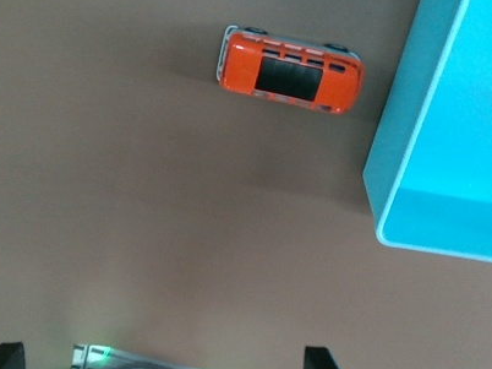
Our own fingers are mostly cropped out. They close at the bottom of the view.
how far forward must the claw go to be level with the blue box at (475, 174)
About 302 millimetres.
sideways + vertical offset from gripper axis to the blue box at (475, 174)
Right: 284 millimetres, then up: 36 millimetres.
